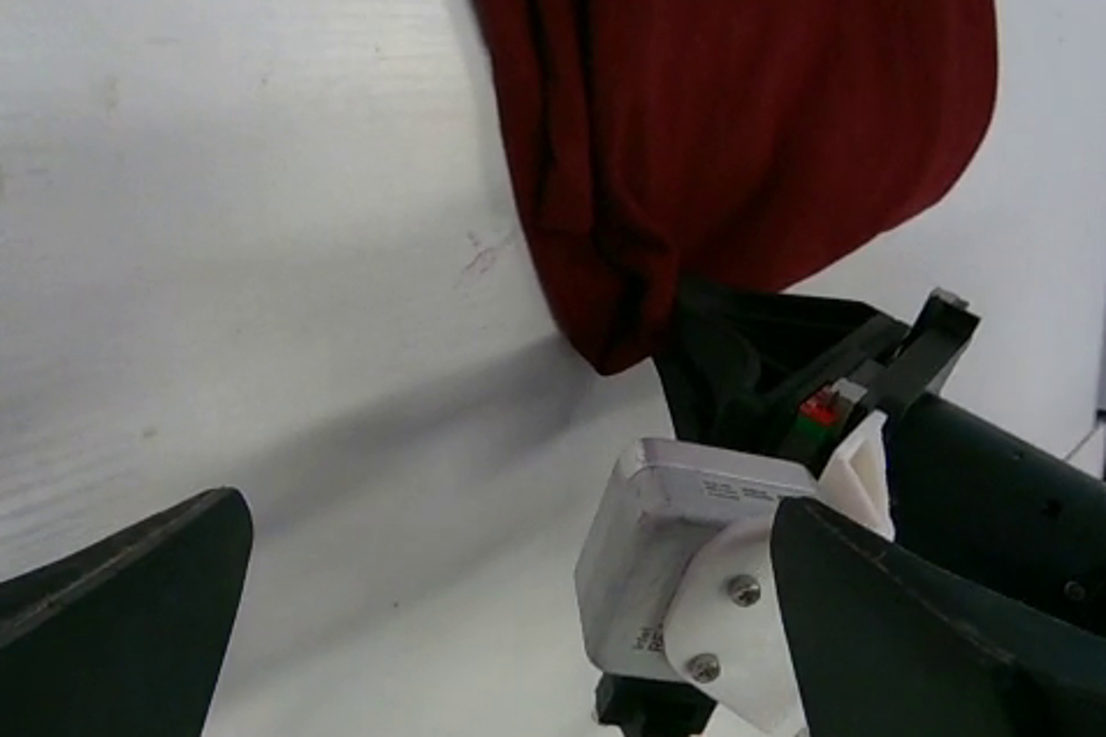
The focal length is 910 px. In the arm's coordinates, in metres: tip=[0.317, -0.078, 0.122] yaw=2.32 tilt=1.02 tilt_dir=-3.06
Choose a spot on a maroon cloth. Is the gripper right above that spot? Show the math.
Maroon cloth: at (740, 28)
Where the gripper would land: (226, 435)
Offset right in the image: about 0.172 m
Offset up in the image: about 0.120 m
Image right, in the arm's axes = (cos(yaw), sin(yaw)) = (cos(2.32), sin(2.32)) = (-0.681, 0.732)
Image up, in the arm's axes = (-sin(yaw), cos(yaw)) = (-0.732, -0.681)
Move = offset right * image right + offset up * image up = 0.172 * (-0.681, 0.732) + 0.120 * (-0.732, -0.681) = (-0.205, 0.044) m
Target = tip + move = (0.317, -0.078) + (-0.205, 0.044) = (0.112, -0.034) m
Distance to move = sqrt((-0.205)^2 + 0.044^2) = 0.210 m
Lined up (within 0.02 m)? 0.210 >= 0.02, so no
